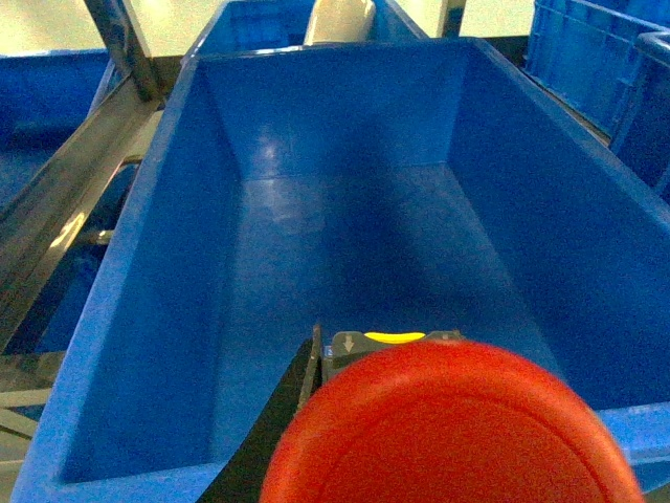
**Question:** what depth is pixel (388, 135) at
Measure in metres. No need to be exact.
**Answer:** 0.58 m, roughly.

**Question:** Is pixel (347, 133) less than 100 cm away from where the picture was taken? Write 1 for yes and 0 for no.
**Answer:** 1

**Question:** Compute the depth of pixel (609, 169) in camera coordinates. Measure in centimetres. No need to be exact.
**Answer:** 30 cm or so.

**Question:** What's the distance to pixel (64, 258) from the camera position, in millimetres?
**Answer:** 566 mm, roughly.

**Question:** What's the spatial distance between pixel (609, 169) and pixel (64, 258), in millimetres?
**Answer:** ~628 mm

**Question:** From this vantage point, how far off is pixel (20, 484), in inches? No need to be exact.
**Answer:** Around 6 in.

